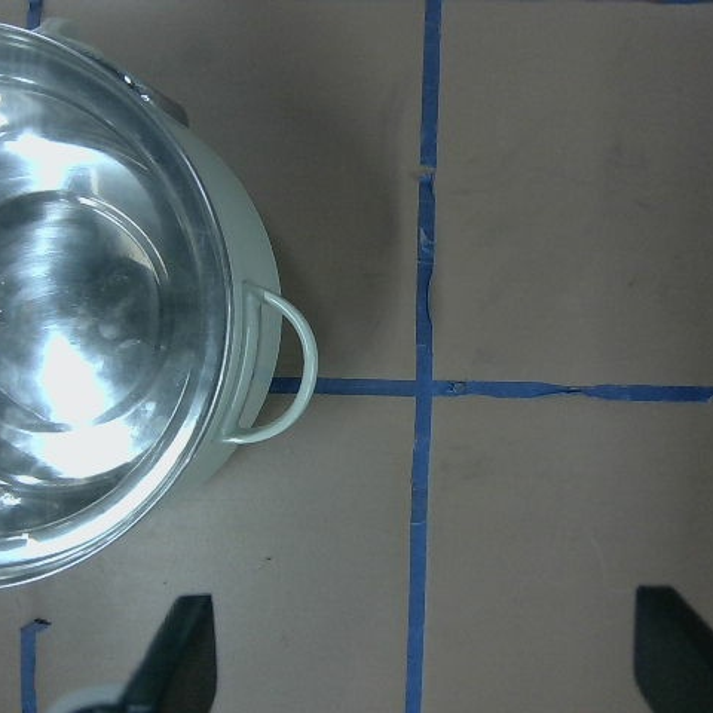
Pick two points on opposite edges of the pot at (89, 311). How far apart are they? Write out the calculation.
Physical size ≈ 20.8 cm
Edges: (103, 58), (103, 545)
Size in pixels = 545 - 58 = 487 px
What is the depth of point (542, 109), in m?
0.41
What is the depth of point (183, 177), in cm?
29.6
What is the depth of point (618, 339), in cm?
41.3
